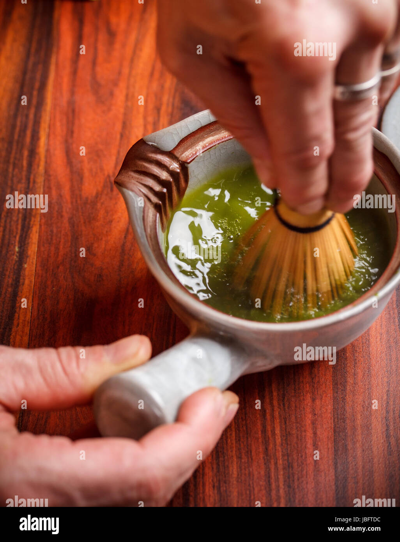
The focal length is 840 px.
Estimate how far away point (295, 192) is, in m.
0.333
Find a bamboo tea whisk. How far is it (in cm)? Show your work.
Pixel: (296, 259)
Edges: (233, 279), (354, 240)
Size in pixels = √((354 − 233)² + (279 − 240)²) = 127 px
Physical size ≈ 6.0 cm
Depth = focal length × physical size ÷ size in pixels = 840 × 6.0 ÷ 127 = 39.7 cm
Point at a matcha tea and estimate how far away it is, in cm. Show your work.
Pixel: (223, 232)
Edges: (166, 233), (387, 261)
Size in pixels = √((387 − 166)² + (261 − 233)²) = 223 px
Physical size ≈ 11.1 cm
Depth = focal length × physical size ÷ size in pixels = 840 × 11.1 ÷ 223 = 41.8 cm
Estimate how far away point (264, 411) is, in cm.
39.5
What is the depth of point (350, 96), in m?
0.311
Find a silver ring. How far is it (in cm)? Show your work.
Pixel: (357, 89)
Edges: (333, 96), (380, 83)
Size in pixels = √((380 − 333)² + (96 − 83)²) = 49 px
Physical size ≈ 1.8 cm
Depth = focal length × physical size ÷ size in pixels = 840 × 1.8 ÷ 49 = 30.9 cm
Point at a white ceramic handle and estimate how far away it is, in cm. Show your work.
Pixel: (165, 385)
Edges: (96, 422), (240, 347)
Size in pixels = √((240 − 96)² + (422 − 347)²) = 162 px
Physical size ≈ 6.7 cm
Depth = focal length × physical size ÷ size in pixels = 840 × 6.7 ÷ 162 = 34.7 cm
